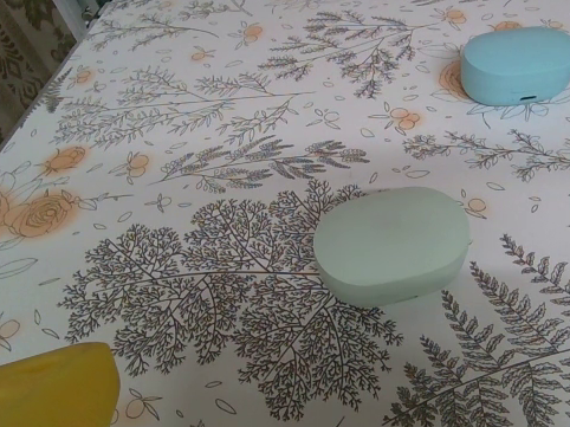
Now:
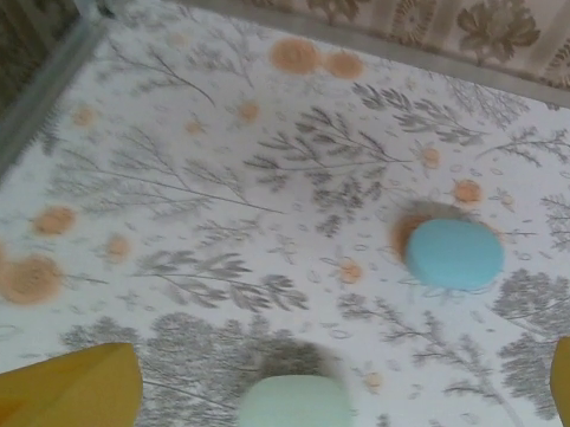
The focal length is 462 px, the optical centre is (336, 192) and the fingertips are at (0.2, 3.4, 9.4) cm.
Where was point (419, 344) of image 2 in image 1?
[517, 160]
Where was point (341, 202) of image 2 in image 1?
[374, 70]
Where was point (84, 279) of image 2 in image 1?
[105, 198]
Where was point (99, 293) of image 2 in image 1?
[124, 206]
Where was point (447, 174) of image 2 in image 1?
[480, 23]
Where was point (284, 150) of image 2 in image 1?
[299, 48]
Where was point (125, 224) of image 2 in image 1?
[143, 142]
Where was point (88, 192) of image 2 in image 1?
[98, 128]
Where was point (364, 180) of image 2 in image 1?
[393, 48]
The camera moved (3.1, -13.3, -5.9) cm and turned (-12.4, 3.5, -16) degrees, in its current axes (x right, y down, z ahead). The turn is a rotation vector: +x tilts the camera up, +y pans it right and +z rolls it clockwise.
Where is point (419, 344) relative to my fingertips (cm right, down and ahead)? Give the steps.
In image 1: (517, 160)
Lens distortion: small
With the camera's turn undone = (517, 160) rotated by (12.4, -3.5, 16) degrees = (506, 108)
Parallax in y = 108 - 344 = -236 px
Pixels from centre = 108 - 192 = -84 px
Depth = (focal length · move down - pixels from centre · move ahead) / parallax = (462 · (-13.3) - (-84) · (-5.9)) / (-236) = (-6144.6 - 495.6) / (-236) = -6640.2 / (-236) = 28.1 cm
Right of the camera = (x - centre x) · depth / focal length = (419 - 336) · 28.1 / 462 = 5.0 cm
Down from the camera = (y - centre y) · depth / focal length = (344 - 192) · 28.1 / 462 = 9.2 cm
From the fingertips = (right, down, depth) - fingertips = (5.0, 9.2, 28.1) - (0.2, 3.4, 9.4) = (4.8, 5.8, 18.7) cm
Between the fingers? no
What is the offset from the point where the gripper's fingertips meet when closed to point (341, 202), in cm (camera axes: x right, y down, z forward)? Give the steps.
In image 1: (374, 70)
Lens distortion: small
With the camera's turn undone = (374, 70) rotated by (12.4, -3.5, 16) degrees = (397, -30)
Parallax in y = -30 - 202 = -232 px
Pixels from centre = -30 - 192 = -222 px
Depth = (focal length · move down - pixels from centre · move ahead) / parallax = (462 · (-13.3) - (-222) · (-5.9)) / (-232) = (-6144.6 - 1309.8) / (-232) = -7454.4 / (-232) = 32.1 cm
Right of the camera = (x - centre x) · depth / focal length = (341 - 336) · 32.1 / 462 = 0.3 cm
Down from the camera = (y - centre y) · depth / focal length = (202 - 192) · 32.1 / 462 = 0.7 cm
From the fingertips = (right, down, depth) - fingertips = (0.3, 0.7, 32.1) - (0.2, 3.4, 9.4) = (0.1, -2.7, 22.7) cm
Between the fingers? no
